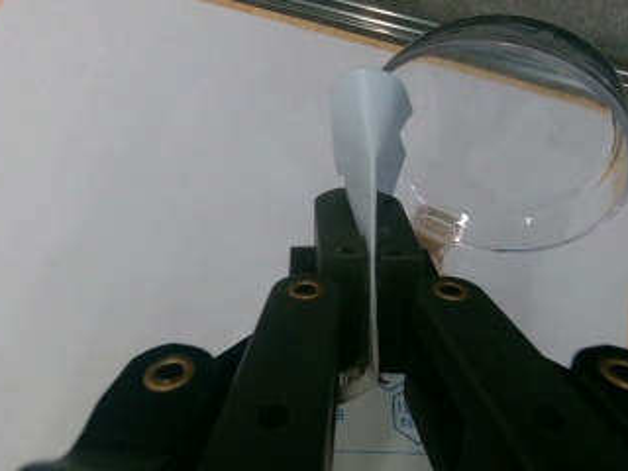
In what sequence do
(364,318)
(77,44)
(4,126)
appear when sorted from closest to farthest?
(364,318), (4,126), (77,44)

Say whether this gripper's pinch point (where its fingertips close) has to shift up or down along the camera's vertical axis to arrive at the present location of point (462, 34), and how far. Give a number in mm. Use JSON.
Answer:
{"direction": "up", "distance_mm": 44}

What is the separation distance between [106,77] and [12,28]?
95 millimetres

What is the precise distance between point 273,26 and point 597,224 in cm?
29.2

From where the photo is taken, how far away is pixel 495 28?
0.327 feet

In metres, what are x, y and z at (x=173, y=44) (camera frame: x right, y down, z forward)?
(-0.108, -0.148, 0.331)

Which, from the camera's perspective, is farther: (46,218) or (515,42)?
(46,218)

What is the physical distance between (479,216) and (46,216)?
10.61 inches

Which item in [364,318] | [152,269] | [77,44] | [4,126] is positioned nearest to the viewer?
[364,318]

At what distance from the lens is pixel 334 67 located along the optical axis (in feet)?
1.05

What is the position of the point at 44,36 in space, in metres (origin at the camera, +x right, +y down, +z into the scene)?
(-0.210, -0.155, 0.335)

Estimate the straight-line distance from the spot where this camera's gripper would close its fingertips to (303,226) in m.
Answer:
0.17

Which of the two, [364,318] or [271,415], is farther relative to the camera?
[364,318]

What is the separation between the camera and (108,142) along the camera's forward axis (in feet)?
0.99

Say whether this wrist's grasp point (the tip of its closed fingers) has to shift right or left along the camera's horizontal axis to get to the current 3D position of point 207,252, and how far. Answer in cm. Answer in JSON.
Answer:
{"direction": "left", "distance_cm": 7.5}

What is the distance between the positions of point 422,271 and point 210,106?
264 mm

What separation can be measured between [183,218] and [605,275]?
27.4 centimetres

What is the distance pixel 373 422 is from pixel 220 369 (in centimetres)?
19.3

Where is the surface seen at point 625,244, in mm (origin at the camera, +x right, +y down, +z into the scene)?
(205, 6, 273)

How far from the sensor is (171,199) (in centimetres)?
28.6

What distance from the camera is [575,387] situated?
0.06m

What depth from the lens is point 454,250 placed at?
0.27 m

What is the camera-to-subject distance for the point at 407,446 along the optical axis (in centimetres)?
23.0

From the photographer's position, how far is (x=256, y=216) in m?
0.28

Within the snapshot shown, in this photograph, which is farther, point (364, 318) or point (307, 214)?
point (307, 214)

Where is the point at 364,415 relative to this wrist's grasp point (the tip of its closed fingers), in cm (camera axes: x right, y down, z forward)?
(2.0, 10.4, 12.7)

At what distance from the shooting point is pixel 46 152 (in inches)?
11.79
